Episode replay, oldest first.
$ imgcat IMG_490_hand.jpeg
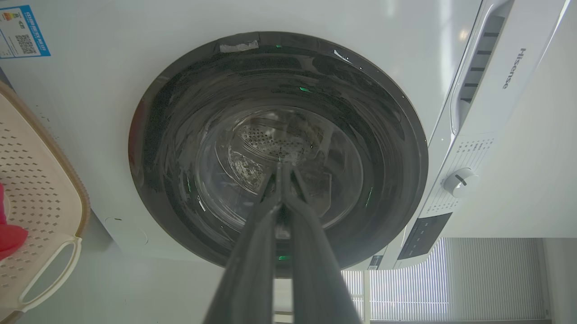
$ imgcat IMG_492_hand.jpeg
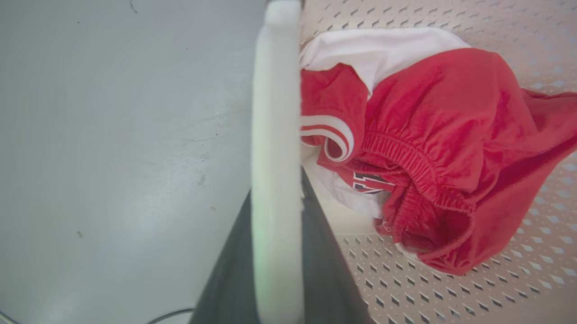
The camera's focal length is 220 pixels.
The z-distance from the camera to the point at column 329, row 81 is 178 millimetres.
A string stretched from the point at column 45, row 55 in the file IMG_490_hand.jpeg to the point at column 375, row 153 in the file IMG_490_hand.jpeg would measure 530 millimetres.
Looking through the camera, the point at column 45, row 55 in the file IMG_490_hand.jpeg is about 320 millimetres away.
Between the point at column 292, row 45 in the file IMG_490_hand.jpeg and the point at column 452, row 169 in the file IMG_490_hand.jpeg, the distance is 352 millimetres.
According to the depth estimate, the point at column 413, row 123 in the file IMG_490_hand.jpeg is 301 millimetres from the camera.
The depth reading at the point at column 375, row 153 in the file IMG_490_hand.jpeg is 341 millimetres.
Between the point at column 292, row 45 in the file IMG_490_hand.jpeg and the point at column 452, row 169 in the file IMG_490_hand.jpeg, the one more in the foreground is the point at column 292, row 45 in the file IMG_490_hand.jpeg.
